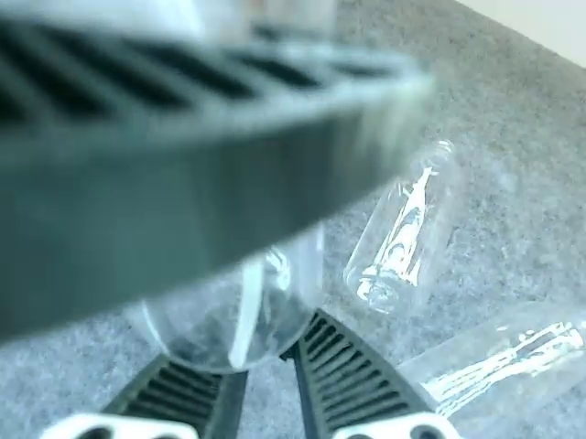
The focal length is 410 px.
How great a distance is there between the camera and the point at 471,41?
1.240 ft

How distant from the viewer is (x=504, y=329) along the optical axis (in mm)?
223

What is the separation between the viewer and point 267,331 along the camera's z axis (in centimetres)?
10.6

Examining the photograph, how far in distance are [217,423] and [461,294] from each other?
183 millimetres

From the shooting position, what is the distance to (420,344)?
21.0 cm

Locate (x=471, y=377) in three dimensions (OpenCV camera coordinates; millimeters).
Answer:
(83, 78, 205)

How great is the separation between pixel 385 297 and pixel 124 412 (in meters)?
0.164

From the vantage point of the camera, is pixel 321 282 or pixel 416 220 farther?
pixel 416 220

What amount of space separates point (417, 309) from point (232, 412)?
15.3 cm

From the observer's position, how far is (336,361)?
3.71 inches

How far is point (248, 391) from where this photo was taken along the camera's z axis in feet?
0.604

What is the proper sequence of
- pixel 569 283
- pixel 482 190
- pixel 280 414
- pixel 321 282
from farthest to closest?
pixel 482 190, pixel 569 283, pixel 321 282, pixel 280 414

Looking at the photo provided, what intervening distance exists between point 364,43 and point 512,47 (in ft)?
0.482

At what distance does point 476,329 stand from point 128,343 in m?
0.174

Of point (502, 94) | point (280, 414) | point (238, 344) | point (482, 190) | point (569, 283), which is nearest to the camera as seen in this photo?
point (238, 344)

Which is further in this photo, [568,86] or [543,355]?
[568,86]

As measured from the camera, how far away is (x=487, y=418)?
7.71 inches

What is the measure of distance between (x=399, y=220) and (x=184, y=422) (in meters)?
0.195

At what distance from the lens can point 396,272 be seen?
0.231 m

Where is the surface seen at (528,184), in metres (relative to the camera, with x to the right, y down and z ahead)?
(0.156, -0.025, 0.288)

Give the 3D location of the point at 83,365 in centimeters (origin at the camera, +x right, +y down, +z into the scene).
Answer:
(-9.5, 6.3, 17.9)

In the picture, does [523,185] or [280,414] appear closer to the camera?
[280,414]

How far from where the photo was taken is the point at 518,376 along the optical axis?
210 mm
